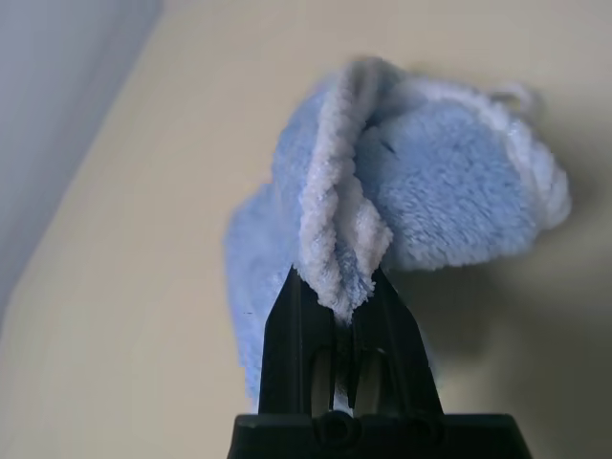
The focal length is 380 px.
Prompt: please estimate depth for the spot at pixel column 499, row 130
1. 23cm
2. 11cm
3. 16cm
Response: 2.

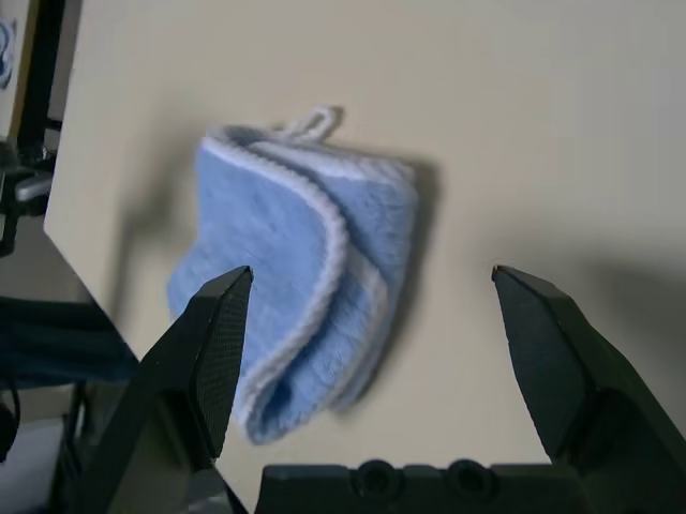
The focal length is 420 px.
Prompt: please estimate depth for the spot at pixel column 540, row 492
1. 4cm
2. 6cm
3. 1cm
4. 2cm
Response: 2.

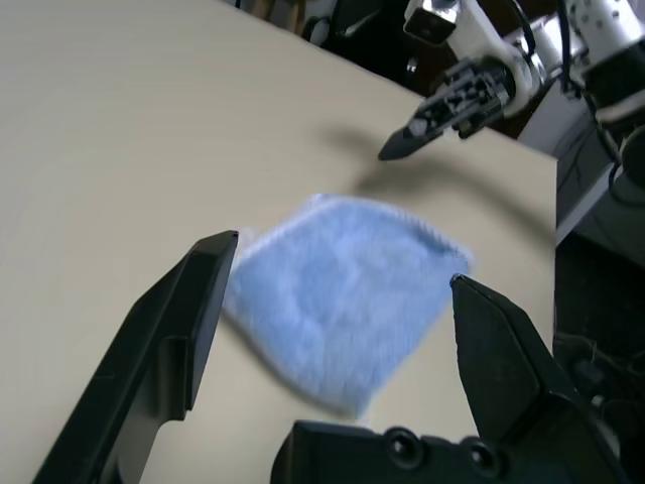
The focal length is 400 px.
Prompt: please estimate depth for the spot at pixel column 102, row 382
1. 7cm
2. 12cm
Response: 1.

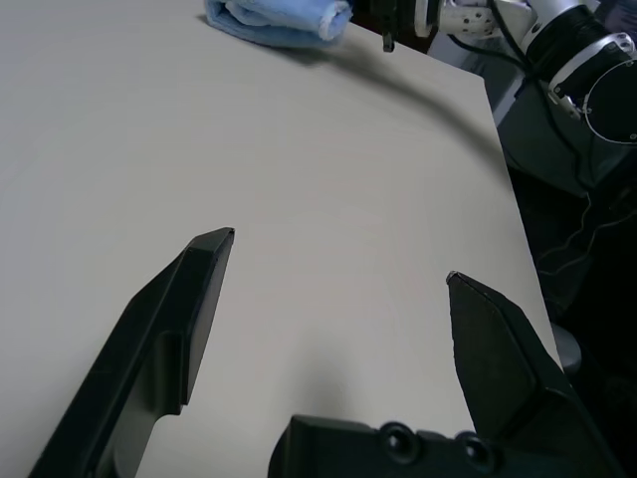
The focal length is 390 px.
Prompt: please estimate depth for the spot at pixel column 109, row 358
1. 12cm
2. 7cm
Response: 2.

